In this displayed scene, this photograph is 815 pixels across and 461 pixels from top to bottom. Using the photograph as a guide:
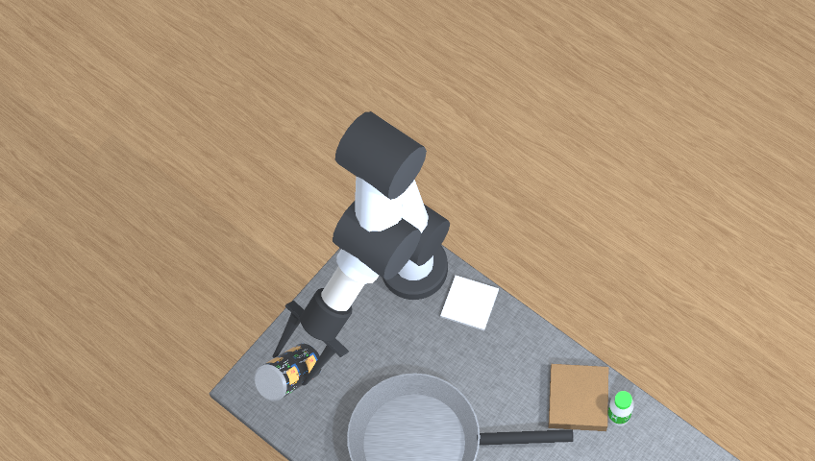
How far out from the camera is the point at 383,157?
228.3cm

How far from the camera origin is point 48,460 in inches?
142.53

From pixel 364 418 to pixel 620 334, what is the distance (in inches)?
45.22

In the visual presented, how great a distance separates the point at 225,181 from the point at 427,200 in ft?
1.76

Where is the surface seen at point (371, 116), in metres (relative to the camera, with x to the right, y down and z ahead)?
(-0.056, -0.178, 2.321)

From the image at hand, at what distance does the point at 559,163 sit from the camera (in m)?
3.90

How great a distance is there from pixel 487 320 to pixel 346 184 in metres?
1.18

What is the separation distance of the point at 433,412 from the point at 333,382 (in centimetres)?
19.8

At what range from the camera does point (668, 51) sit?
13.200 feet

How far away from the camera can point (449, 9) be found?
13.484 ft

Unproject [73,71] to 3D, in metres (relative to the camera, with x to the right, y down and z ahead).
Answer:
(-0.919, -0.438, 4.078)

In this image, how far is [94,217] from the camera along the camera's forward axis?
12.761 ft

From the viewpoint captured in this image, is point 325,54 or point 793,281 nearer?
point 793,281

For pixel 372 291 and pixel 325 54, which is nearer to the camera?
pixel 372 291

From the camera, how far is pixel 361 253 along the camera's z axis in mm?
2375

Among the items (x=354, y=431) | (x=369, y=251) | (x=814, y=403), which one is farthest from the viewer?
(x=814, y=403)

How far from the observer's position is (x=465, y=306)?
281.4cm
